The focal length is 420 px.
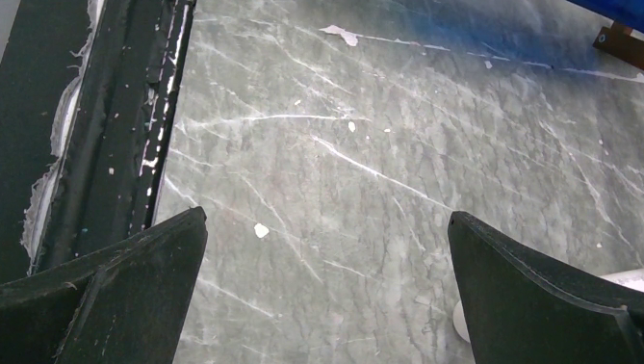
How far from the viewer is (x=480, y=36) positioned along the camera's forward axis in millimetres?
369

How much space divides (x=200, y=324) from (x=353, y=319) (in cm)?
10.2

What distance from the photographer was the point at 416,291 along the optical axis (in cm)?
30.3

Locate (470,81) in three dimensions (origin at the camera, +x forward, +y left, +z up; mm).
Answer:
(355, -129, 88)

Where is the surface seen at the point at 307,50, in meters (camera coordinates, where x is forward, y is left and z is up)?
(0.341, 0.012, 0.108)

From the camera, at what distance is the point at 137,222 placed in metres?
0.288

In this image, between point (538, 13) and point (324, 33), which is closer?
point (324, 33)

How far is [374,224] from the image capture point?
311 millimetres

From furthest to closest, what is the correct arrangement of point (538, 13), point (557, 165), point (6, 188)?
point (538, 13)
point (557, 165)
point (6, 188)

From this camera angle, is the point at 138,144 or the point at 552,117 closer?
the point at 138,144

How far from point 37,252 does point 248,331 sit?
0.471 ft

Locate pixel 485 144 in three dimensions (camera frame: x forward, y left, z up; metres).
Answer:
(0.342, -0.137, 0.031)

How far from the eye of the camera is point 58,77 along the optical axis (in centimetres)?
30.2

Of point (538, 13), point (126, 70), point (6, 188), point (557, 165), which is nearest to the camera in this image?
point (6, 188)

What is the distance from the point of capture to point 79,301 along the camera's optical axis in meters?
0.083

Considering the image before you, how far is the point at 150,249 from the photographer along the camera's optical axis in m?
0.112

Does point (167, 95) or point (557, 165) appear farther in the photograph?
point (557, 165)

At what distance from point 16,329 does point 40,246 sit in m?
0.244

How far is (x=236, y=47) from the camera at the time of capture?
1.091 feet

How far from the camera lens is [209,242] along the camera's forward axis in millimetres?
292

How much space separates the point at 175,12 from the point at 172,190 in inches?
5.70

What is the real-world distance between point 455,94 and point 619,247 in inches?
7.30

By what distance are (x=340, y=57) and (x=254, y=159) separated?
11.3 centimetres
